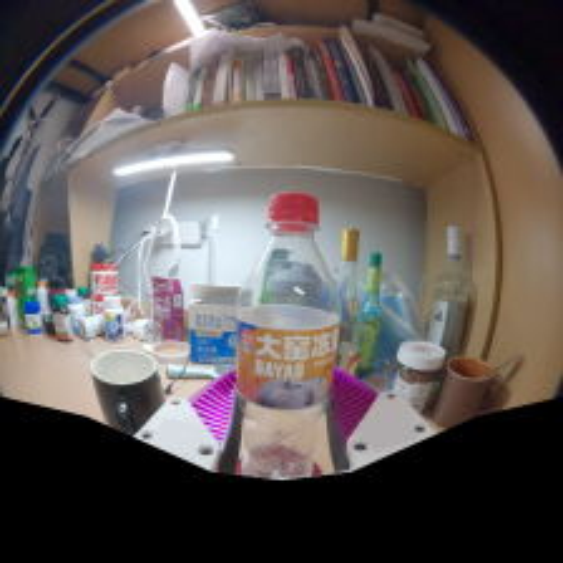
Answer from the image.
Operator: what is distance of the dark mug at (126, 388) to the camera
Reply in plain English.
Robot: The depth is 0.151 m.
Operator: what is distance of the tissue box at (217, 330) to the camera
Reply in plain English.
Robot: Depth: 0.417 m.
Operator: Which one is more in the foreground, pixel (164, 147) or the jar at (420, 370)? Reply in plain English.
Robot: The jar at (420, 370) is nearer.
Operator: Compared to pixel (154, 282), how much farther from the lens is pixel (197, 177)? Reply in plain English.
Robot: It's 0.151 m deeper.
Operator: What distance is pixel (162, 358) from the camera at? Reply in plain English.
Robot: Its depth is about 0.376 m.
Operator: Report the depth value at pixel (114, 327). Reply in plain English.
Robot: 0.406 m from the camera.
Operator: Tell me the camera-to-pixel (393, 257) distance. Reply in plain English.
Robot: 0.612 m from the camera.
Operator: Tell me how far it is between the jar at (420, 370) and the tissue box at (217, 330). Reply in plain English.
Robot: About 0.369 m apart.
